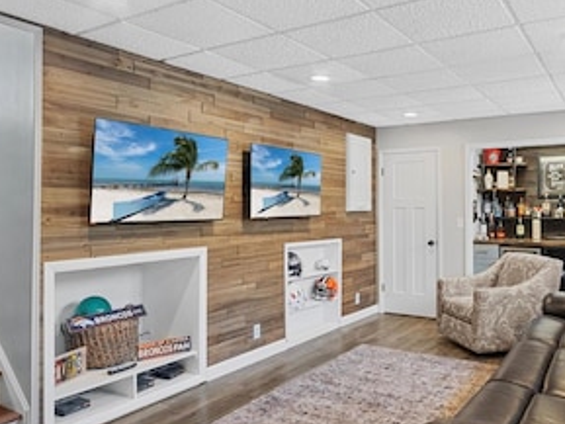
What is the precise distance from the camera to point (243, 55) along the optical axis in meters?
3.49

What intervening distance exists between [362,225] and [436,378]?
2535mm

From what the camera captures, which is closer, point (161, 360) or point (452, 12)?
point (452, 12)

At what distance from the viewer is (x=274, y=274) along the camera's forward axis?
473 cm

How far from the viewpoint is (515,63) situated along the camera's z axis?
3.50 metres

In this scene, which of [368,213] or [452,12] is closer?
[452,12]

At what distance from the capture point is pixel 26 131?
3.06m

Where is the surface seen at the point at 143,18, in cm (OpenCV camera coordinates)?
(-74, -106, 289)

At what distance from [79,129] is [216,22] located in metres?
1.09

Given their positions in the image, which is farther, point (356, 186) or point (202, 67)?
point (356, 186)

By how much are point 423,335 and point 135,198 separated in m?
3.30

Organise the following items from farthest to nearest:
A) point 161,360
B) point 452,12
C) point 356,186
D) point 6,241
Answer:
point 356,186 → point 161,360 → point 6,241 → point 452,12

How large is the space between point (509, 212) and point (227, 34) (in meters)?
5.44

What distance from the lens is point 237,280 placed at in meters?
4.34

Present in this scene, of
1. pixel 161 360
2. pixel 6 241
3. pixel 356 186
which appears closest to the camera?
pixel 6 241

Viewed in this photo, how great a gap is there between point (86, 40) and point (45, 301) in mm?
1599

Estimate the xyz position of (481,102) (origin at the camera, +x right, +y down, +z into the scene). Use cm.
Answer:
(199, -107, 484)

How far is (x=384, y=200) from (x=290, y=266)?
1.97m

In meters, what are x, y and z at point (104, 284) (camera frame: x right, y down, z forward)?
(-1.24, 0.52, 3.76)

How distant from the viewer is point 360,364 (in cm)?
426

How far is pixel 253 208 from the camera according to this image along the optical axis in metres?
4.38

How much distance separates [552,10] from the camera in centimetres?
254

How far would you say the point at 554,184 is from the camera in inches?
266
